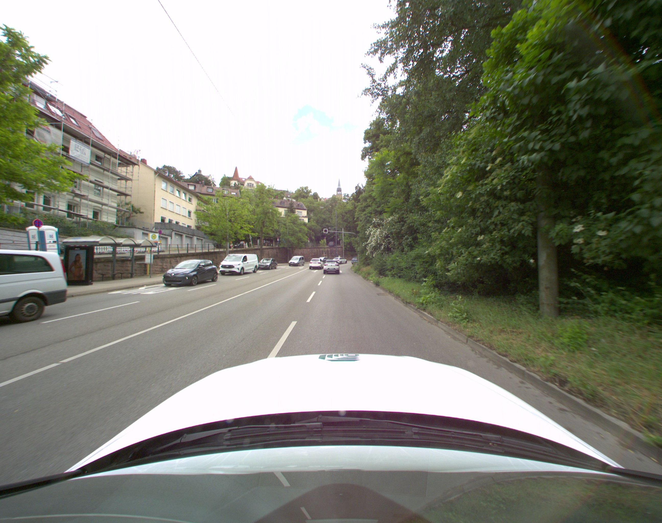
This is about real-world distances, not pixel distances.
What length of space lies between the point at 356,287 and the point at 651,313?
11.4 m

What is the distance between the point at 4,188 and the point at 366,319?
1421 cm

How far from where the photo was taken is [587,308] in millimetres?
3954

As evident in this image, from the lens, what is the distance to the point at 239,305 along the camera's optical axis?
8862 mm

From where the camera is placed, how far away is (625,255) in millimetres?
3187

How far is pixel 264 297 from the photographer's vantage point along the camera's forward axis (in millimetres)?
10484

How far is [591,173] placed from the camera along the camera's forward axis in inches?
152

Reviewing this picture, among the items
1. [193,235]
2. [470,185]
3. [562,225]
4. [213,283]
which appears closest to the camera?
[562,225]

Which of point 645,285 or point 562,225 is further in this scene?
point 562,225

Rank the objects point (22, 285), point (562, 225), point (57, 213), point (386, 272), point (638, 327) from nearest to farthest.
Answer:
point (638, 327), point (562, 225), point (22, 285), point (386, 272), point (57, 213)

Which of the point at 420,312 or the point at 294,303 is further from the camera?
the point at 294,303

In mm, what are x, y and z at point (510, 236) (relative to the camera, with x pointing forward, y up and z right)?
(5065, 471, 3575)

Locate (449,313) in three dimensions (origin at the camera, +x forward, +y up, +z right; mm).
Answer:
(5640, -1196, 2603)

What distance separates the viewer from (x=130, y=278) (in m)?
17.9

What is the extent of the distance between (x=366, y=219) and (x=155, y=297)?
1874 centimetres

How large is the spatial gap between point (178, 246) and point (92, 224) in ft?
45.3

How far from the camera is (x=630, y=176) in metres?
2.92

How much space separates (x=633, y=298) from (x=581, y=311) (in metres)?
0.95

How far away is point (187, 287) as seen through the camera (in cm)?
1404

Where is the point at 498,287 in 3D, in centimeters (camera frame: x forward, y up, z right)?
(765, -82, 503)

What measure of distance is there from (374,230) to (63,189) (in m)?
16.8

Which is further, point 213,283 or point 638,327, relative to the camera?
point 213,283

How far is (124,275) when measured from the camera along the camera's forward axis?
1812 cm
